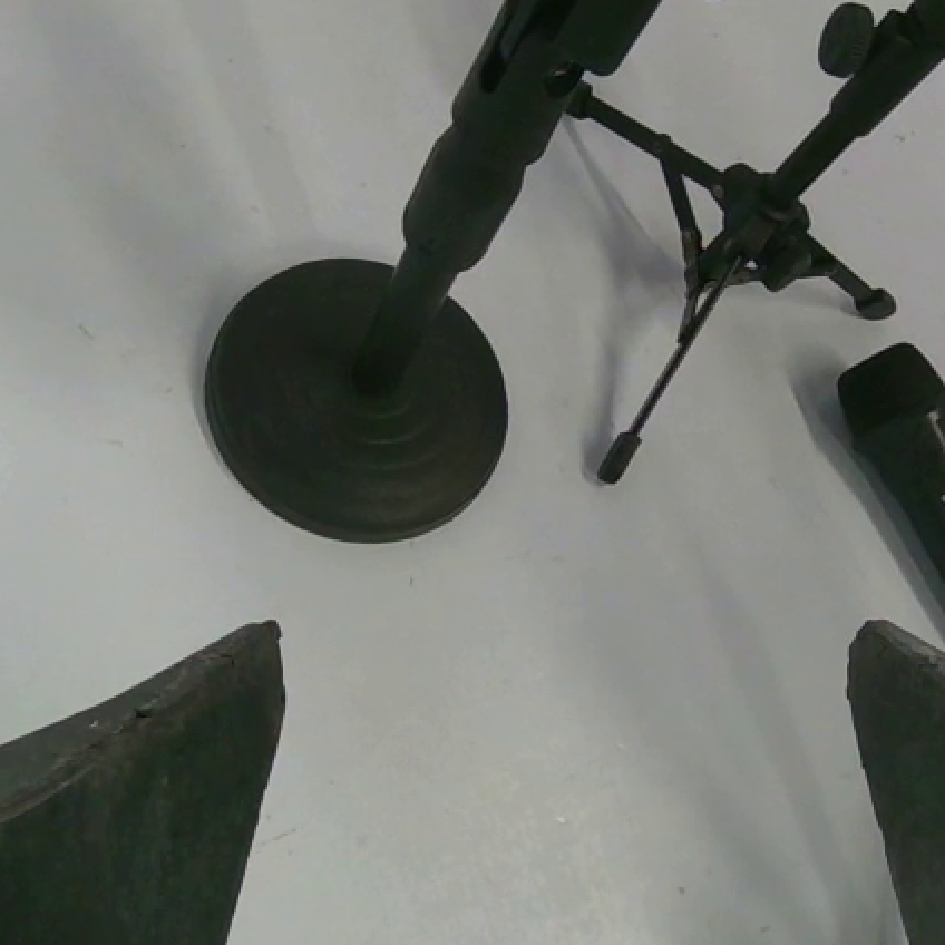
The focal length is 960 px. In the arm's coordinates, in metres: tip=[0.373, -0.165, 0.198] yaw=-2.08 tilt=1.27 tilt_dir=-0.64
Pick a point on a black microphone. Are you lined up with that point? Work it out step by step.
Black microphone: pixel (892, 393)
Going straight down, the gripper lands at: (346, 780)
Offset right in the picture: about 0.216 m
Offset up in the picture: about 0.169 m
Picture right, in the arm's axes = (cos(yaw), sin(yaw)) = (cos(-2.08), sin(-2.08)) = (-0.487, -0.873)
Picture up, in the arm's axes = (-sin(yaw), cos(yaw)) = (0.873, -0.487)
Move = offset right * picture right + offset up * picture up = 0.216 * (-0.487, -0.873) + 0.169 * (0.873, -0.487) = (0.042, -0.271) m
New position = tip + move = (0.373, -0.165) + (0.042, -0.271) = (0.415, -0.436) m
Length of the move = sqrt(0.042^2 + (-0.271)^2) = 0.274 m
Lined up (within 0.02 m)? 0.274 >= 0.02, so no
